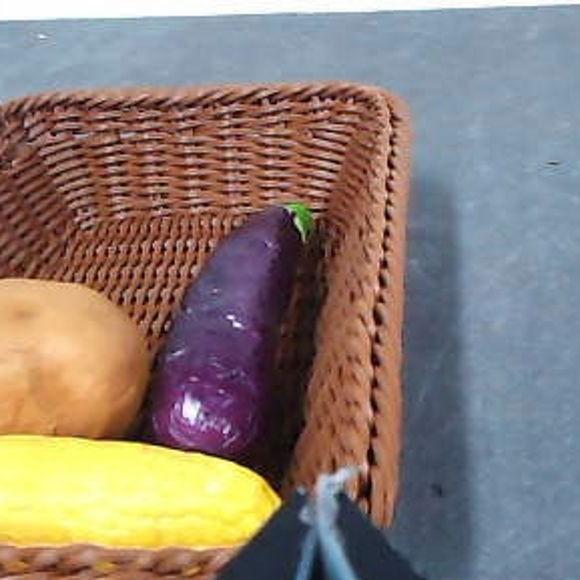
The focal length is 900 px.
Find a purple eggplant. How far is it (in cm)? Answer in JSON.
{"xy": [213, 382], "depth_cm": 26.2}
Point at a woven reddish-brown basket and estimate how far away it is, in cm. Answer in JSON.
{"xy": [101, 187], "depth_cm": 42.5}
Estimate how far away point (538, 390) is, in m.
0.33
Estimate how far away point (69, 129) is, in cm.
41.5
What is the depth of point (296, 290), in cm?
36.6
